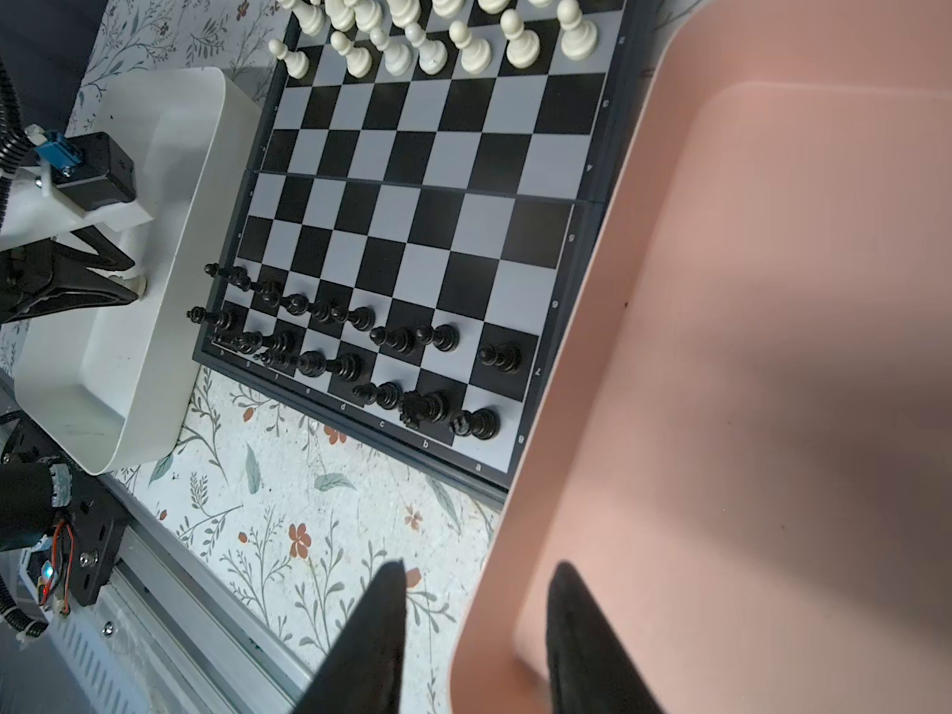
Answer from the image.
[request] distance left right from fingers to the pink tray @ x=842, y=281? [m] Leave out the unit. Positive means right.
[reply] 0.131
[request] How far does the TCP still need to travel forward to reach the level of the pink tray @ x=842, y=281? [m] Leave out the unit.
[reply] 0.089
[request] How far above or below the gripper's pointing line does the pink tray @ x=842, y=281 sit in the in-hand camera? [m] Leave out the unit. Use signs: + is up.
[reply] 0.027
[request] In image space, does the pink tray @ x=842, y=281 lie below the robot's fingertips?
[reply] no
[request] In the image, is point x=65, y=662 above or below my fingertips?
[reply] below
